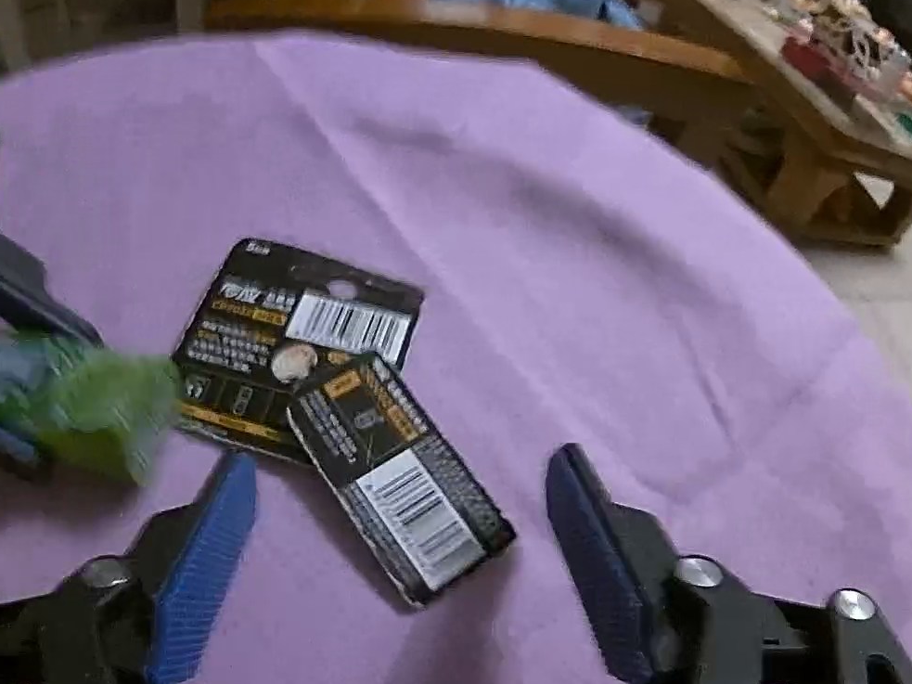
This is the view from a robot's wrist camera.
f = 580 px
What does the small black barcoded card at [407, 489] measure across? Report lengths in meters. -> 0.031
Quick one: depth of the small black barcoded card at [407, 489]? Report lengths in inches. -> 5.3
